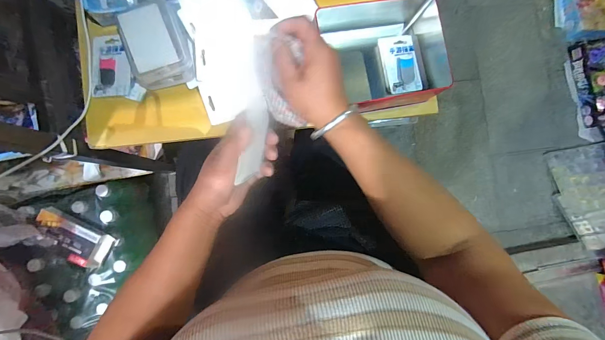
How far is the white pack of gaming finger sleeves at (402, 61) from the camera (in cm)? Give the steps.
Opposite edges: (394, 36), (402, 93)
Real size ≈ 10.3 cm
Apparent size = √((402 − 394)² + (93 − 36)²) = 58 px
Focal length ≈ 290 px
Distance = focal length × real size ÷ apparent size = 290 × 10.3 ÷ 58 = 51.5 cm
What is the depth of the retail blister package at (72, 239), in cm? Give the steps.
Opposite edges: (35, 218), (108, 254)
Real size ≈ 19.8 cm
Apparent size = √((108 − 35)² + (254 − 218)²) = 81 px
Distance = focal length × real size ÷ apparent size = 290 × 19.8 ÷ 81 = 70.9 cm
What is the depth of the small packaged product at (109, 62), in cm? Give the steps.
Opposite edges: (111, 35), (112, 96)
Real size ≈ 9.8 cm
Apparent size = √((112 − 111)² + (96 − 35)²) = 61 px
Distance = focal length × real size ÷ apparent size = 290 × 9.8 ÷ 61 = 46.6 cm
